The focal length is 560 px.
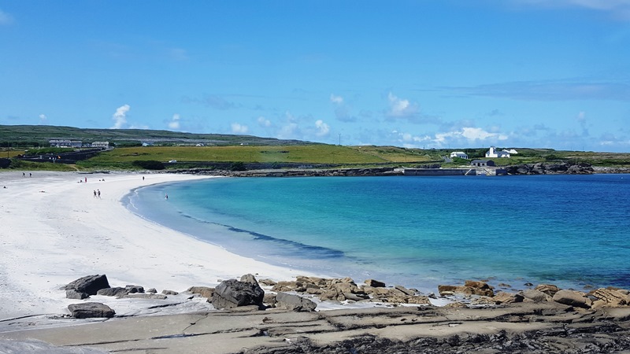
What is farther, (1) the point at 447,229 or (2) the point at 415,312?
(1) the point at 447,229

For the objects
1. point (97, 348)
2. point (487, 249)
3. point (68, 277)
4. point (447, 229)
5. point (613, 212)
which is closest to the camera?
point (97, 348)

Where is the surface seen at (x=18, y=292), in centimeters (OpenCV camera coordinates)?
(-751, 292, 1416)

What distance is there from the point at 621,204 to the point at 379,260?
4060cm

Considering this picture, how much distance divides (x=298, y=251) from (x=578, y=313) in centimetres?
1377

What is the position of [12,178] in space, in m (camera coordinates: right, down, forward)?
(-35.64, 0.14, 65.81)

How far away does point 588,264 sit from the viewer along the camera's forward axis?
2214cm

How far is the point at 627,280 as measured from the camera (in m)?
19.3

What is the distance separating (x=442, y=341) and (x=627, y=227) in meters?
29.7

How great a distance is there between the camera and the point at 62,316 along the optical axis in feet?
39.6

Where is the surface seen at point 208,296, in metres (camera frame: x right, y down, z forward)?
(-2.71, 3.05, 14.18)

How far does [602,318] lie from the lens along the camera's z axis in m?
12.8

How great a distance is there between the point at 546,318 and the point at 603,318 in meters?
1.36

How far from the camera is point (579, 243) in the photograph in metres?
28.0

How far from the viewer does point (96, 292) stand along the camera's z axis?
1424cm

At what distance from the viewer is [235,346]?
33.6ft

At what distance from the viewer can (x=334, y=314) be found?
1254 centimetres

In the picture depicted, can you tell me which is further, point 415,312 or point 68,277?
point 68,277

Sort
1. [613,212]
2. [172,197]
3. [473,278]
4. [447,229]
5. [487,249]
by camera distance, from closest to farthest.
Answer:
1. [473,278]
2. [487,249]
3. [447,229]
4. [613,212]
5. [172,197]

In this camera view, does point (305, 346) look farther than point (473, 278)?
No

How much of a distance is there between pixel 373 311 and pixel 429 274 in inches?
300

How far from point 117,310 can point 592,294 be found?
1281cm

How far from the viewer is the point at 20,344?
9.93 meters
